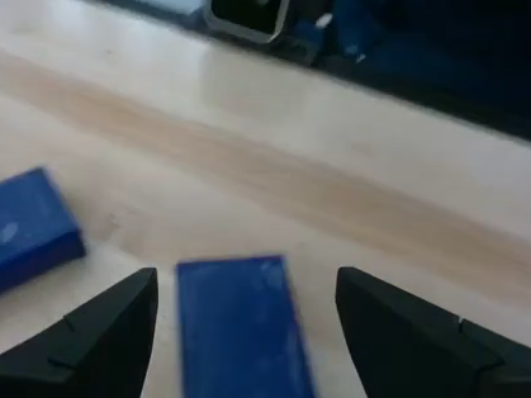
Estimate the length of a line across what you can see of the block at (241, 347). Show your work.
Actual size ≈ 3.3 cm
Edges: (181, 350), (305, 344)
Size in the image = √((305 - 181)² + (350 - 344)²) = 124 px
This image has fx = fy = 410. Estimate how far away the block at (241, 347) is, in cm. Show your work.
Distance = focal length · actual size / size in the image = 410 · 3.3 / 124 = 10.9 cm
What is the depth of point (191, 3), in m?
0.251
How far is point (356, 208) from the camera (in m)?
0.161
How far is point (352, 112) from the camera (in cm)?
19.7
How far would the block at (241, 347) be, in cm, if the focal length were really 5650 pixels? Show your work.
Distance = focal length · actual size / size in the image = 5650 · 3.3 / 124 = 150.4 cm
